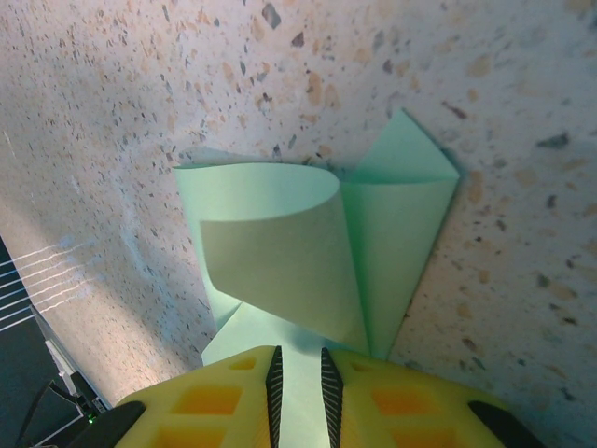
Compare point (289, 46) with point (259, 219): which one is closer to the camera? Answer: Of point (289, 46) and point (259, 219), the one in front from the camera's view is point (289, 46).
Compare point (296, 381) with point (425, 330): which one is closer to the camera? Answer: Of point (296, 381) and point (425, 330), the one in front from the camera's view is point (425, 330).
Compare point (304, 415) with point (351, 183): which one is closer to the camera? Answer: Of point (304, 415) and point (351, 183), the one in front from the camera's view is point (351, 183).
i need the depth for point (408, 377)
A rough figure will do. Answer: Measured from the camera, point (408, 377) is 71 mm away.
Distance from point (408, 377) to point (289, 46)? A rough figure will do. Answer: The Euclidean distance from point (289, 46) to point (408, 377) measures 67 mm.
